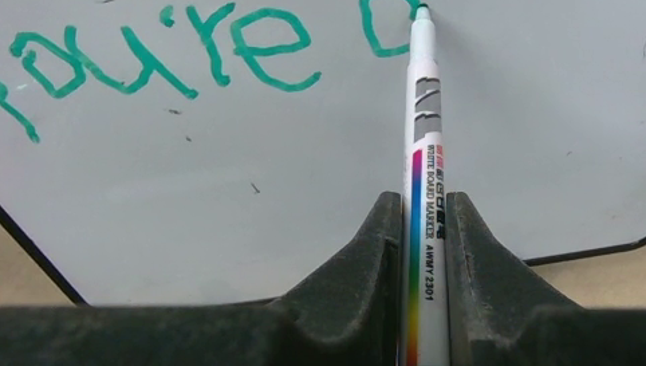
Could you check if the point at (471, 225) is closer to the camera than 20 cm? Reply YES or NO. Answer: YES
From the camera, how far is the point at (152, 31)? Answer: 20.5 cm or so.
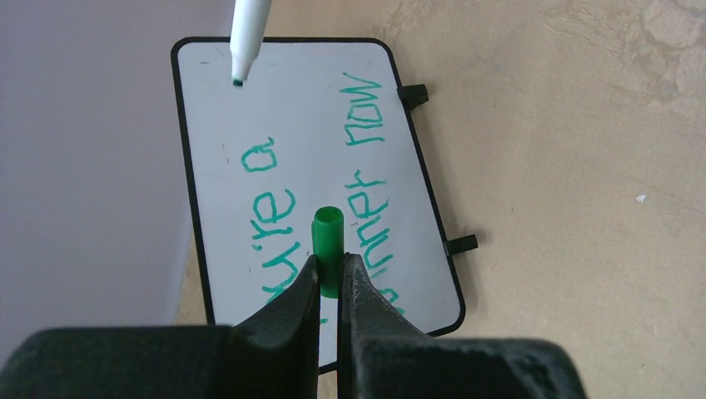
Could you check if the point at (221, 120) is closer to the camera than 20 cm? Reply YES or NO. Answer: NO
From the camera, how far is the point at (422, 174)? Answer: 34.1 cm or so.
